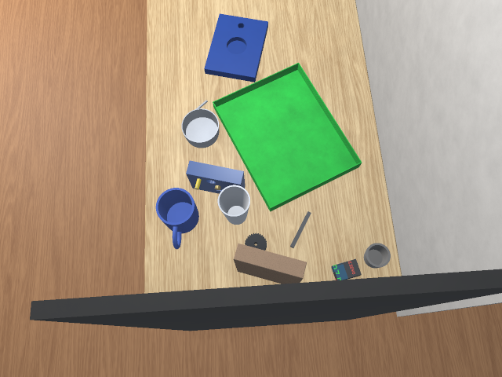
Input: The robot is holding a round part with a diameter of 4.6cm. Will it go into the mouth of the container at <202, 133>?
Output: yes
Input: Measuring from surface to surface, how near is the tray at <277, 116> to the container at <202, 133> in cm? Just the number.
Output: 1.0
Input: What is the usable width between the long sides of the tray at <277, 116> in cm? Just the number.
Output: 22.9
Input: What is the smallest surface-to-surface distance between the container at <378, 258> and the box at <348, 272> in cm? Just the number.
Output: 1.9
